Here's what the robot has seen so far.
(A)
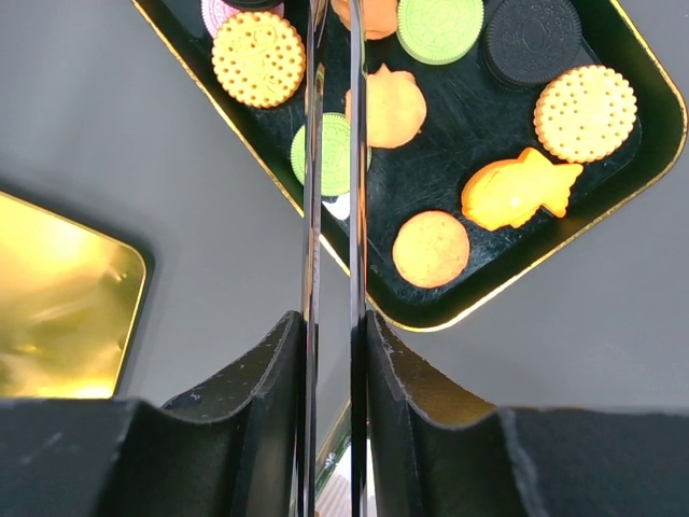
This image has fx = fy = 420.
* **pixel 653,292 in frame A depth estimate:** 23.8 cm
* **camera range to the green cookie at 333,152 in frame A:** 23.0 cm
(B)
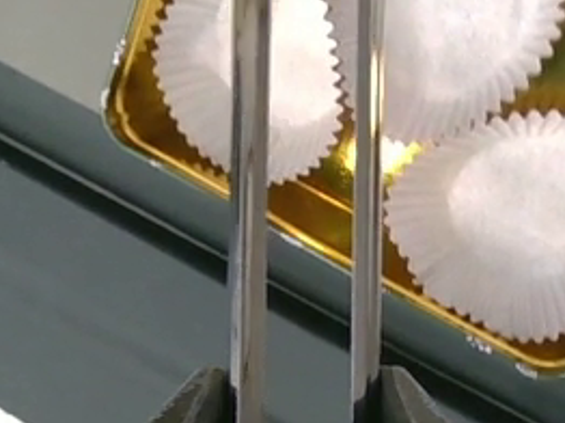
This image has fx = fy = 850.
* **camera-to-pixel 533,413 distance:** 32.3 cm
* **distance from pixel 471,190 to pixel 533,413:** 10.1 cm
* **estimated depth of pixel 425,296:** 26.7 cm
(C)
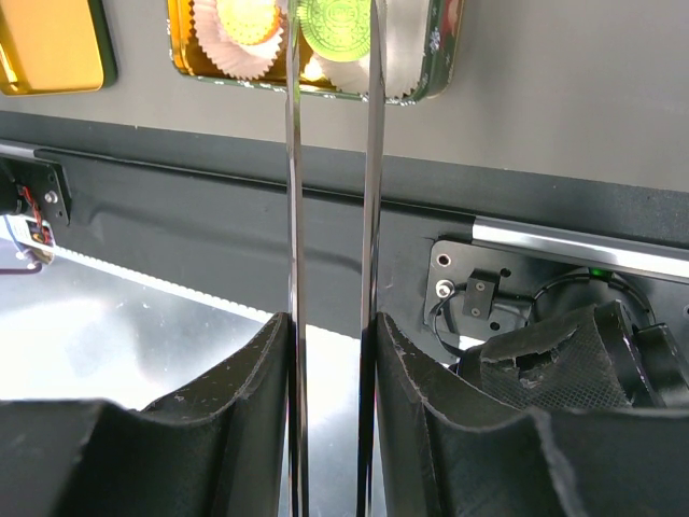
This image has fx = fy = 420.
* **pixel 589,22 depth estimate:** 21.0 cm
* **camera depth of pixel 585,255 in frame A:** 23.9 cm
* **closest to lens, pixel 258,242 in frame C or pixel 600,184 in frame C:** pixel 600,184 in frame C
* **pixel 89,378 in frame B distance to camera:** 37.5 cm
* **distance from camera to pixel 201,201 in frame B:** 34.5 cm
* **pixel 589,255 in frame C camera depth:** 24.9 cm
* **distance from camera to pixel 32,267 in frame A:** 27.3 cm
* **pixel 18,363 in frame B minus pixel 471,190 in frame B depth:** 10.4 cm
